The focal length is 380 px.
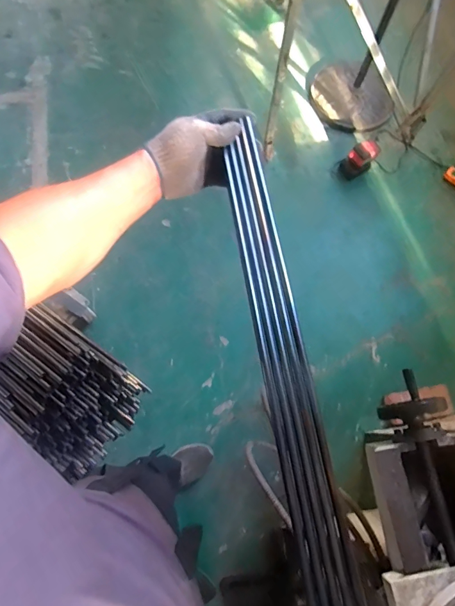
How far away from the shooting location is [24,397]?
0.64 metres

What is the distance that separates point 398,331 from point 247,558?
101.6 centimetres

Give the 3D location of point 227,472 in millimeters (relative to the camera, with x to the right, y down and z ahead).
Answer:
(1, 626, 1390)

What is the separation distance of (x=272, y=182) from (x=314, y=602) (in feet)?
5.50

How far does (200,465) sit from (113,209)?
1.14m

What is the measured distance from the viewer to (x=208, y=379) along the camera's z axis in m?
1.49

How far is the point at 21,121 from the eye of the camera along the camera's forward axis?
176.7 cm

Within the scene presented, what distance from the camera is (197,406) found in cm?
147.4

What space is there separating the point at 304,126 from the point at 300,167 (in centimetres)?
19.0

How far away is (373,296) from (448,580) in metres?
0.96

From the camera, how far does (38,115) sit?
169.6cm

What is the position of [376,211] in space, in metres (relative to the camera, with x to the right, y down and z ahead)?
(0.631, -0.390, 1.595)

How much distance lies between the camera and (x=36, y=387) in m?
0.63

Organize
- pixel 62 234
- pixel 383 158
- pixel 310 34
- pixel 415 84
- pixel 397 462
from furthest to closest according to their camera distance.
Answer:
pixel 310 34 > pixel 383 158 > pixel 415 84 > pixel 397 462 > pixel 62 234

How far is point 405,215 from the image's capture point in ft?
5.72

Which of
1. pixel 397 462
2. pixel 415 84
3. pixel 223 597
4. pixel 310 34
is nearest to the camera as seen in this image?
pixel 397 462

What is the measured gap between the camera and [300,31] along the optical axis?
2026 millimetres

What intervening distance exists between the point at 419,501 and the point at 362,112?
1.62m

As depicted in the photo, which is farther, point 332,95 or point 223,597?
point 332,95

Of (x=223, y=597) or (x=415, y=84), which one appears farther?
(x=415, y=84)

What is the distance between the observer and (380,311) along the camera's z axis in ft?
4.93

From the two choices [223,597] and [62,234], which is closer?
[62,234]

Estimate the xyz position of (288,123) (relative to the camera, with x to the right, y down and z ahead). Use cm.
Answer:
(28.5, -84.5, 176.9)
